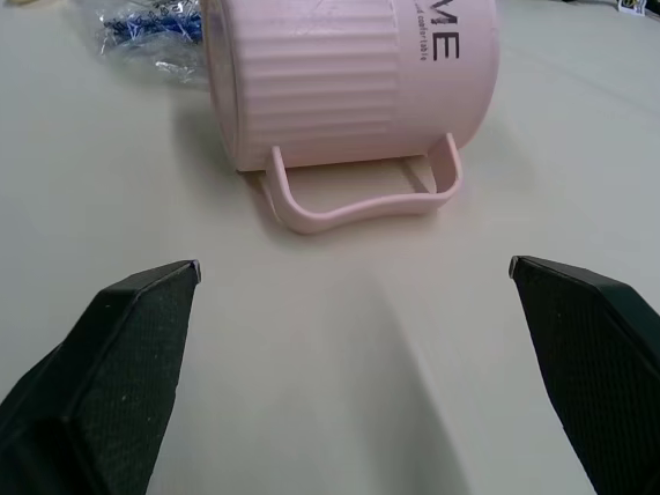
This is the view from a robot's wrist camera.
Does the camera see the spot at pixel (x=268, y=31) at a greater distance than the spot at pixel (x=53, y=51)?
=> No.
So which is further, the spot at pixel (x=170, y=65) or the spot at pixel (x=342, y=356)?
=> The spot at pixel (x=170, y=65).
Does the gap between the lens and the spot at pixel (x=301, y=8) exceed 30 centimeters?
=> No.
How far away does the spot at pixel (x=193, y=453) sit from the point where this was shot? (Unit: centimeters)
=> Around 11.5 centimeters.
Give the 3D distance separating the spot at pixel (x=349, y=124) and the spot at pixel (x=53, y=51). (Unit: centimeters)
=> Around 17.6 centimeters.
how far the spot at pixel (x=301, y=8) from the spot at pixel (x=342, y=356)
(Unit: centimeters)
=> Around 11.6 centimeters.
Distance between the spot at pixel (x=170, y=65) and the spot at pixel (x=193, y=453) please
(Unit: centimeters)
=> Around 20.5 centimeters.
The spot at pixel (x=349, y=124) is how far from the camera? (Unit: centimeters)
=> Around 17.2 centimeters.
